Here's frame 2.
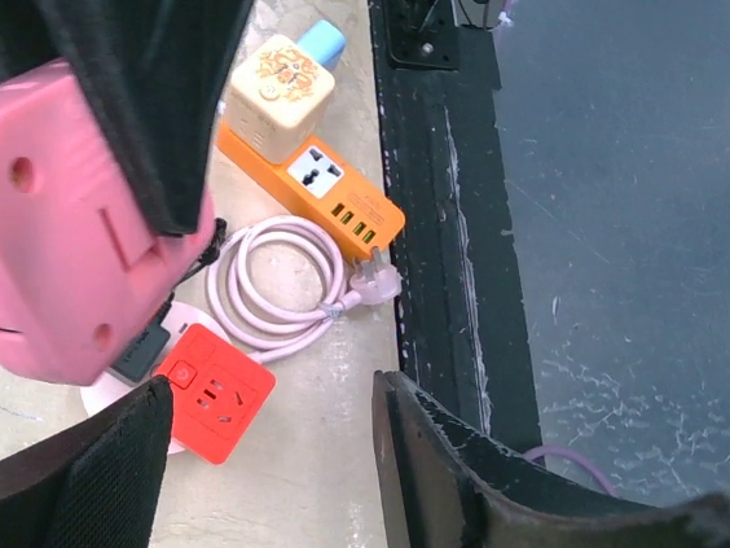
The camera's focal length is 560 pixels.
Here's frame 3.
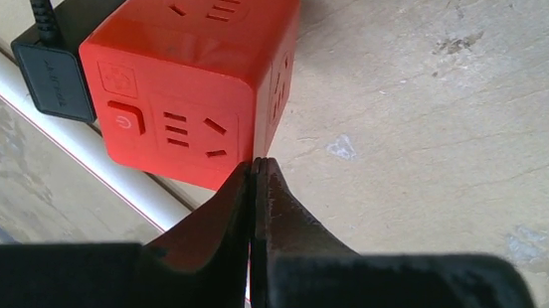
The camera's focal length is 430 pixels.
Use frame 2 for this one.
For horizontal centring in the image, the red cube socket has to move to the right.
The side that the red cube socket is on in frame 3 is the left.
